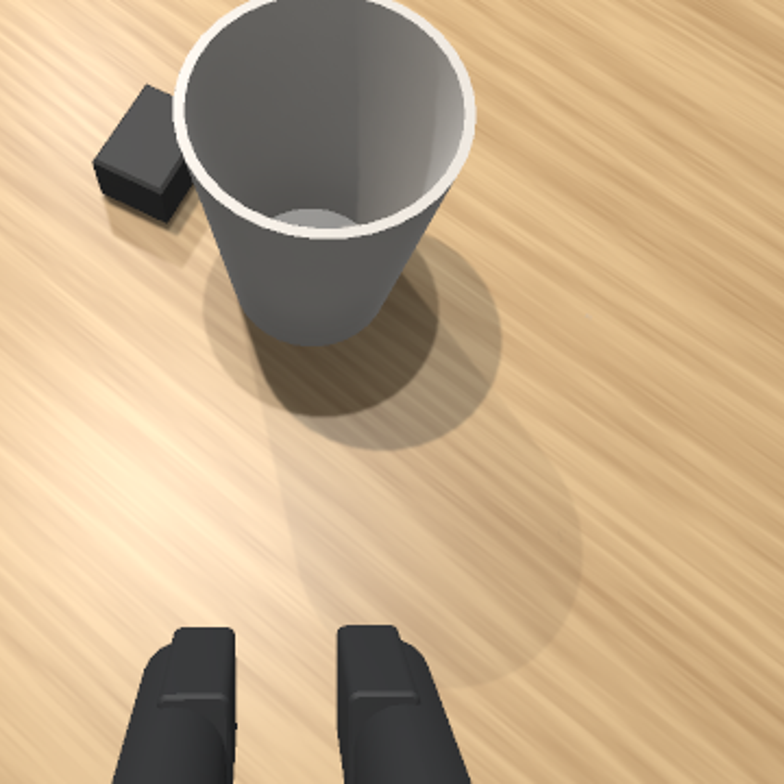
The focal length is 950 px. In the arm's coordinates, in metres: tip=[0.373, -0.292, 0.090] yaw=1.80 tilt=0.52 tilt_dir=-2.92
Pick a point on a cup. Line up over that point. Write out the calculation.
Cup: pixel (321, 153)
Where the gripper would land: (279, 711)
Gap right in the image ≈ 0.016 m
Gap up in the image ≈ 0.180 m
Image right, in the arm's axes = (cos(yaw), sin(yaw)) = (cos(1.80), sin(1.80)) = (-0.227, 0.974)
Image up, in the arm's axes = (-sin(yaw), cos(yaw)) = (-0.974, -0.227)
Move = gap right × image right + gap up × image up = 0.016 × (-0.227, 0.974) + 0.180 × (-0.974, -0.227) = (-0.179, -0.025) m
Target = tip + move = (0.373, -0.292) + (-0.179, -0.025) = (0.194, -0.317) m
Length of the move = √((-0.179)² + (-0.025)²) = 0.181 m
Lined up to begin with (within 0.02 m)? 0.181 ≥ 0.02, so no
